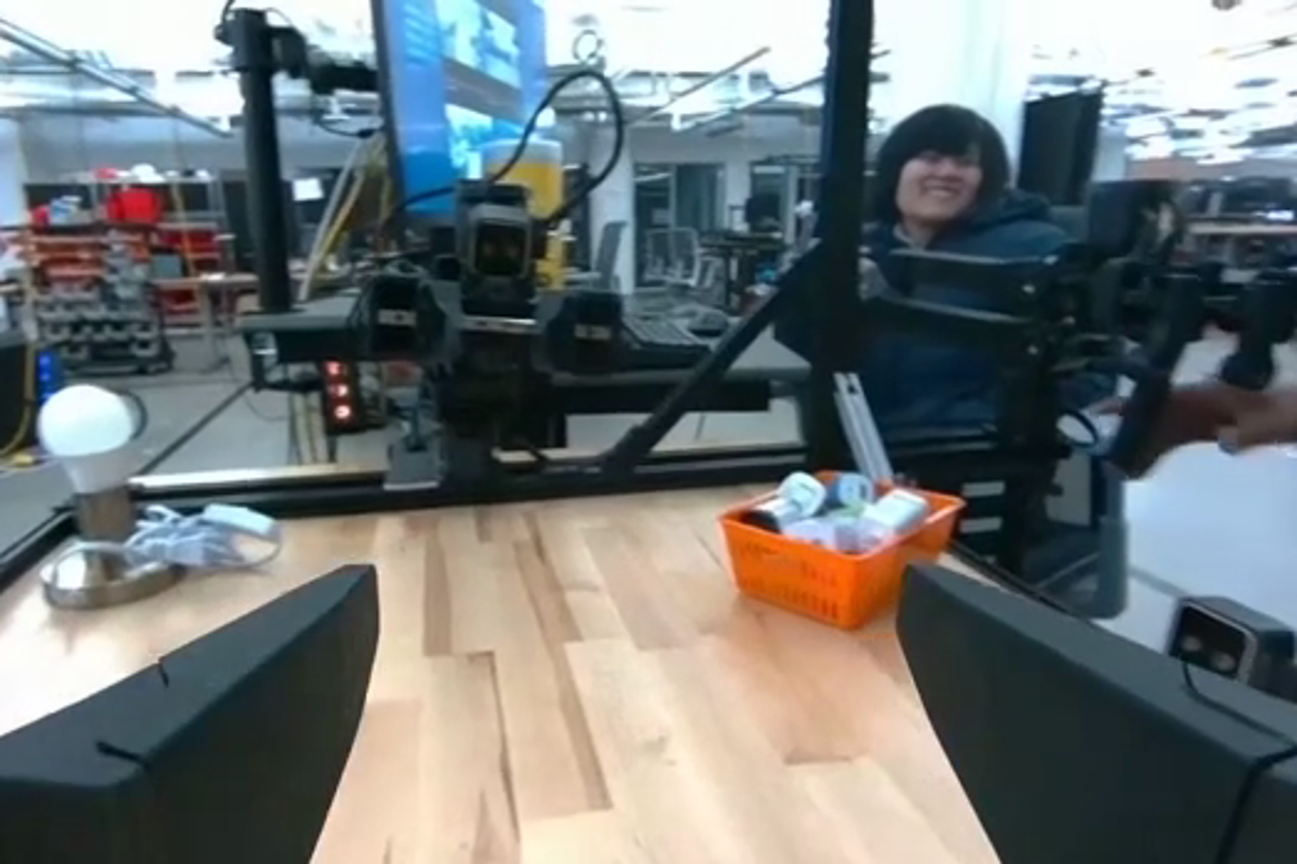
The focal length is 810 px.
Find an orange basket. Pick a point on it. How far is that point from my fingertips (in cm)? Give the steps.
Where the fingertips would meet: pixel (645, 592), depth ≈ 11.0 cm
Orange basket: pixel (830, 585), depth ≈ 50.6 cm
Ahead = object depth - fingertip depth = 50.6 - 11.0 = 39.6 cm
Right of the fingertips ≈ 15.3 cm
Down from the fingertips ≈ 6.5 cm
Total distance = √(ahead² + right² + down²) = √(39.6² + 15.3² + 6.5²) = 42.9 cm
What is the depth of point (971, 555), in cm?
61.3
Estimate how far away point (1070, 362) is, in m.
0.817
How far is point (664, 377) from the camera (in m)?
1.043
